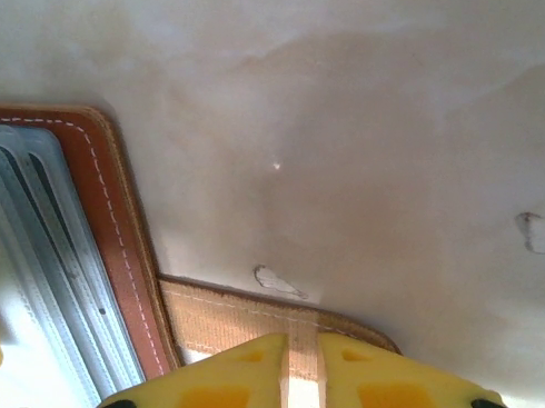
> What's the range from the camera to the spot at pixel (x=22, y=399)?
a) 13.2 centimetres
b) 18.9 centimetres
a
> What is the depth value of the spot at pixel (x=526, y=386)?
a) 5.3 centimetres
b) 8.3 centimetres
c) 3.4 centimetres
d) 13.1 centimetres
b
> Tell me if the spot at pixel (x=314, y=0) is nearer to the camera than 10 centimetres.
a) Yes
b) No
a
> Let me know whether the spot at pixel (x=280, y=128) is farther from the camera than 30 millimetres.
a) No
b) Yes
b
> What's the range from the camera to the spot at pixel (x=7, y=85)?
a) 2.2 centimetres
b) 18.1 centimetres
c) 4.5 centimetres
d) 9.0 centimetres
d
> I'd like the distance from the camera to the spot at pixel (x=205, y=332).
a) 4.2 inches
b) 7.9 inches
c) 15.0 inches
a
